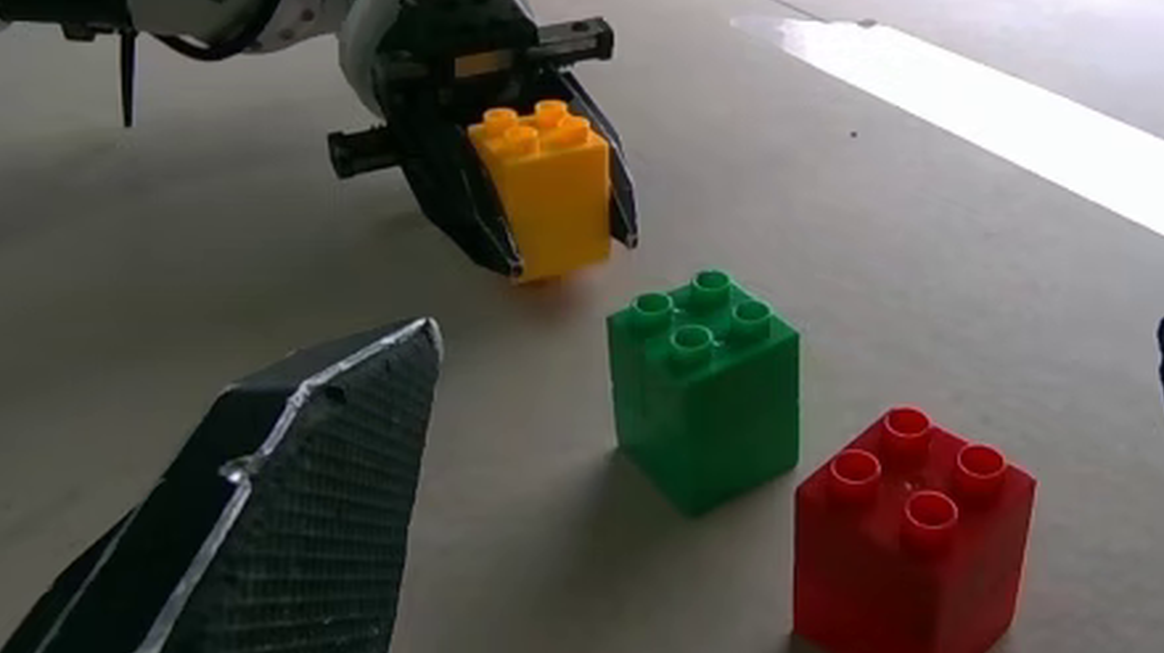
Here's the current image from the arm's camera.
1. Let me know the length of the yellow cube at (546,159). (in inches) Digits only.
1.8
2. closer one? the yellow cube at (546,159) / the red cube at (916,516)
red cube
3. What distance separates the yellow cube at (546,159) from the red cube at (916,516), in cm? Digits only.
14.8
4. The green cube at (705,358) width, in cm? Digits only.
4.1
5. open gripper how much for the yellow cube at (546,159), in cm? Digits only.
3.0
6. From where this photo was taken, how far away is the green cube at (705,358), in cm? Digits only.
21.8
